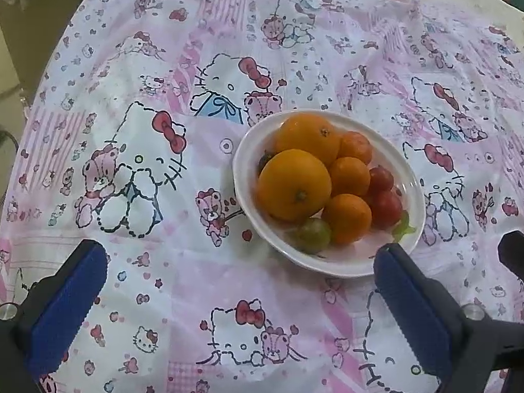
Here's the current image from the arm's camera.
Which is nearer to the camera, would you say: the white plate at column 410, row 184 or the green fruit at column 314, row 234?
the green fruit
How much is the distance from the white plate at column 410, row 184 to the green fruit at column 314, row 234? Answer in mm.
139mm
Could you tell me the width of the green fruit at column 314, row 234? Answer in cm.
3.3cm
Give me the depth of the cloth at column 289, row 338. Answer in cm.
20.9cm
